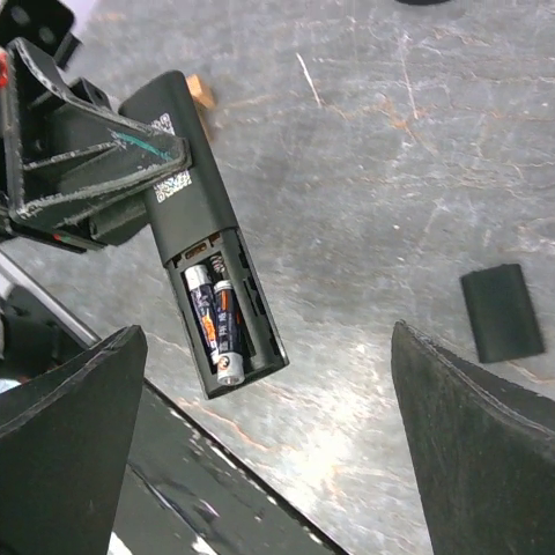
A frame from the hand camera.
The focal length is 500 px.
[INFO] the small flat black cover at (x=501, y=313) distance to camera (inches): 12.9
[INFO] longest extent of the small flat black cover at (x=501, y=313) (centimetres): 6.3
